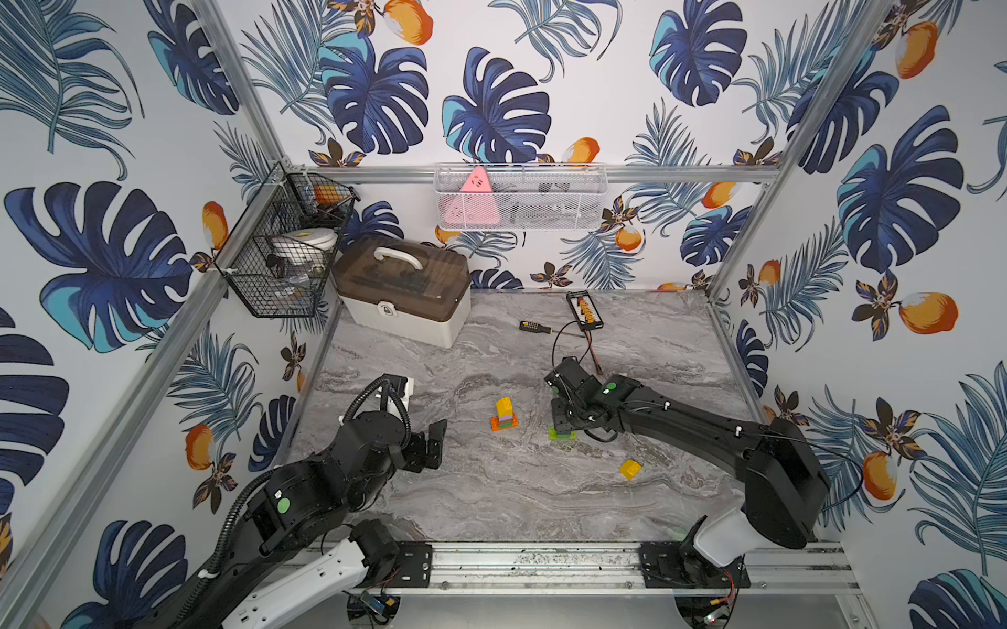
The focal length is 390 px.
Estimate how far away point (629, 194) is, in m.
1.009
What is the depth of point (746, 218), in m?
1.055
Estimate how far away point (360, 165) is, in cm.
95.0
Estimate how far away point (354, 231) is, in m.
1.095
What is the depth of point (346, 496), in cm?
46.2
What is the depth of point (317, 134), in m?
0.886
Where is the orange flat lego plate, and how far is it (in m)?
(511, 421), 0.940 m
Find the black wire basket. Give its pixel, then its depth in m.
(279, 251), 0.815 m
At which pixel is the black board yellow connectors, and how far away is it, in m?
(584, 308), 1.167 m
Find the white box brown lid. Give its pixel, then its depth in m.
(413, 288), 1.007 m
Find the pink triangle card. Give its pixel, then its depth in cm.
(474, 206), 88.6 cm
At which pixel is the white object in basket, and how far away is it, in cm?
(308, 245), 81.1 cm
